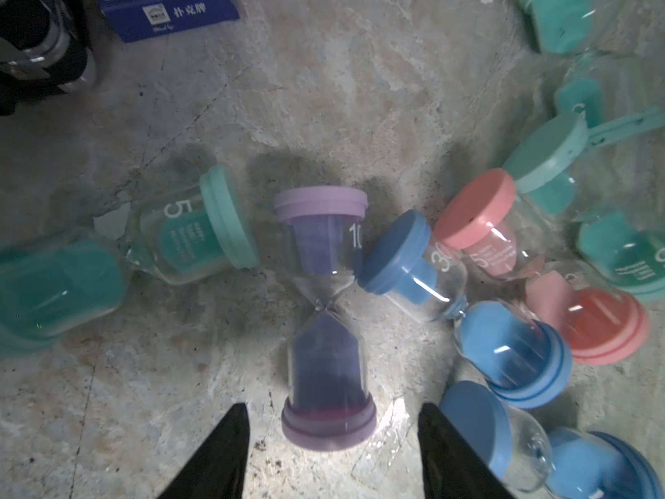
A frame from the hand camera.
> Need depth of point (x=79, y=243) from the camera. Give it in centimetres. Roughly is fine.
approximately 12 cm
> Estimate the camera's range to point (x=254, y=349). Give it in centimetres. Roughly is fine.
approximately 15 cm
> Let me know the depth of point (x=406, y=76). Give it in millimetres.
approximately 169 mm
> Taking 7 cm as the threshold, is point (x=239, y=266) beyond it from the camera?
yes
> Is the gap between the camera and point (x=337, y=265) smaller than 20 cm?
yes
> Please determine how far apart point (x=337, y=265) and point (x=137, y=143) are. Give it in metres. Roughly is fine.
approximately 0.12 m
